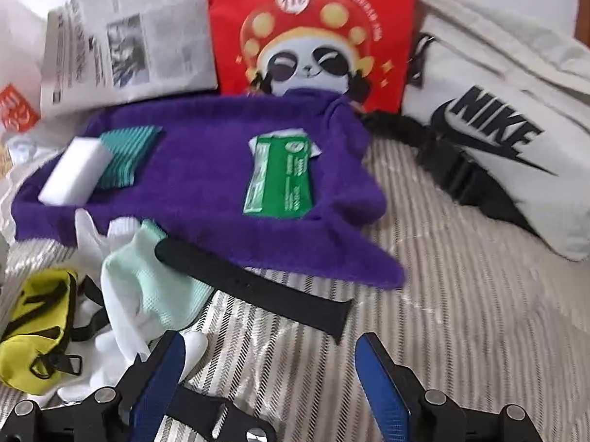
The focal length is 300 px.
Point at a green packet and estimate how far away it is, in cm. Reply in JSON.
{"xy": [278, 188], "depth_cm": 24.6}
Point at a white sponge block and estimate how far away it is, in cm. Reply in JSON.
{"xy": [76, 174], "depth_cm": 23.6}
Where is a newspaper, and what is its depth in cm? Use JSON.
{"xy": [133, 39], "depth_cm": 28.4}
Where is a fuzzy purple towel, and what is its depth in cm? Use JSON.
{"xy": [192, 181], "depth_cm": 27.1}
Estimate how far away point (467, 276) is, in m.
0.191
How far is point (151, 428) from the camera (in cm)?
7.1
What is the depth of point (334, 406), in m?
0.148
